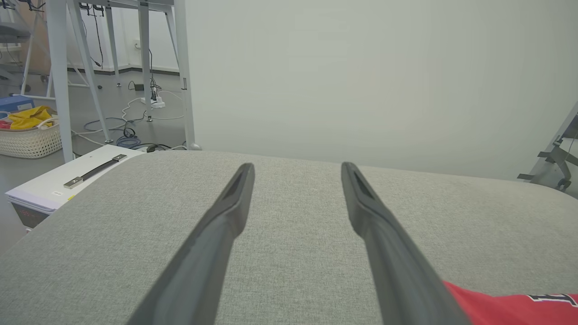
whats closer to the camera pixel (300, 252) or pixel (123, 104)
pixel (300, 252)
Please tell me the depth of pixel (530, 154) as seen from the camera. Report lengths in centimetres. Roughly is fine.
70 centimetres
Which object lies further away from the lens, pixel (425, 288) or pixel (166, 164)?
pixel (166, 164)
Pixel (378, 210) to pixel (530, 154), how far? Report lengths in centimetres. Roughly is fine.
100 centimetres
